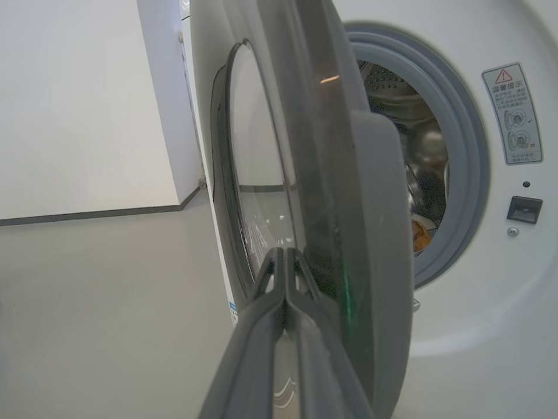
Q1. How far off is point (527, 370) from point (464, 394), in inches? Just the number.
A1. 3.0

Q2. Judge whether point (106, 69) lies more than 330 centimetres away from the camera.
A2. No.

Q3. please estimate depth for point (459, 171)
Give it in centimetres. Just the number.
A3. 25.3

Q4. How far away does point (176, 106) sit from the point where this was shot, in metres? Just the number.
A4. 1.622

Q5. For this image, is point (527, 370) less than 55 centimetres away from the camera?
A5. Yes.

